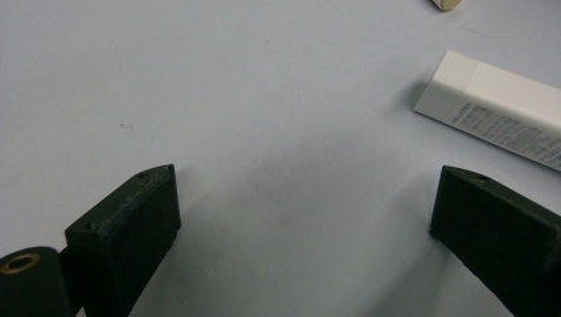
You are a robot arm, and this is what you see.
[request] Range to point (x=45, y=32)?
[reply] 14.6 centimeters
[request] Range to the eraser at pixel (x=494, y=110)?
[reply] 10.0 centimeters
[request] Range to point (x=110, y=182)?
[reply] 11.0 centimeters
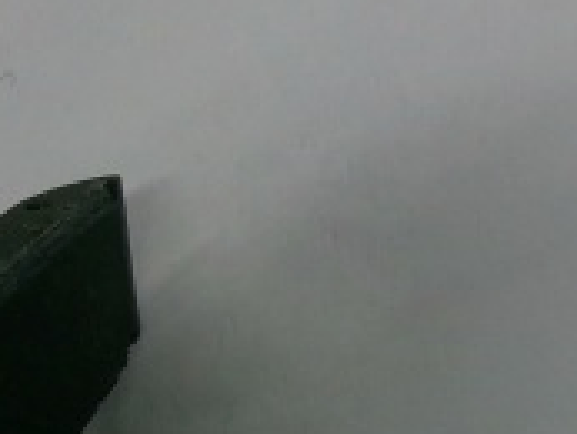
[request] Range to point (x=208, y=118)?
[reply] 11.7 centimeters
[request] Range to point (x=491, y=21)?
[reply] 11.5 centimeters
[request] Range to point (x=68, y=325)?
[reply] 7.8 centimeters
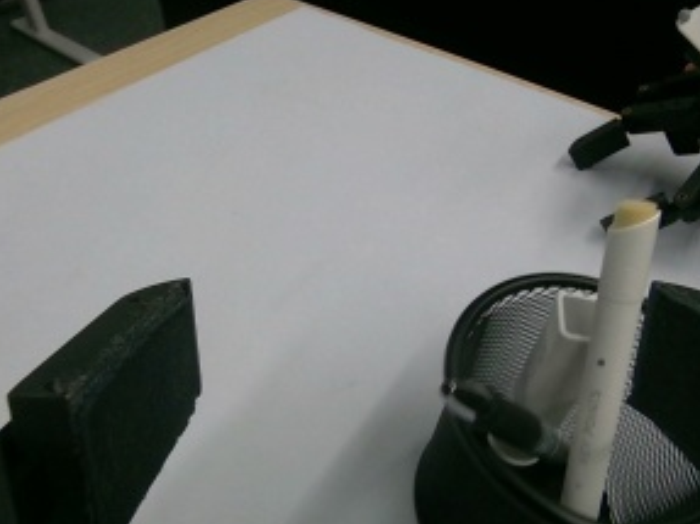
[request] Range to the marker at pixel (x=613, y=354)?
[reply] 15.4 centimeters
[request] Range to the cup at pixel (x=537, y=491)?
[reply] 13.1 centimeters
[request] Range to the dark pen at pixel (x=501, y=417)?
[reply] 13.9 centimeters
